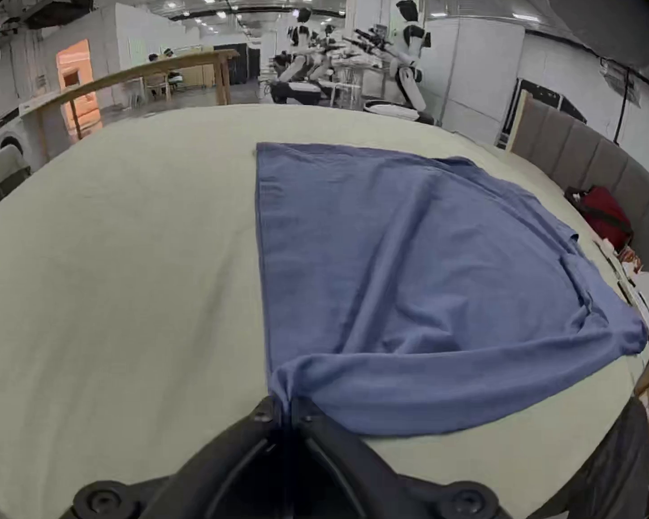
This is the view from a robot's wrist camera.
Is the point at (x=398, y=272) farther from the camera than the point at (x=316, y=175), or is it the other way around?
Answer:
the point at (x=316, y=175)
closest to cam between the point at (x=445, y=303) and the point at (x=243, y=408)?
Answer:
the point at (x=243, y=408)
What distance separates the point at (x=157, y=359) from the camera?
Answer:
0.120 m
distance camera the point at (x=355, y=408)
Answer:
0.131 m
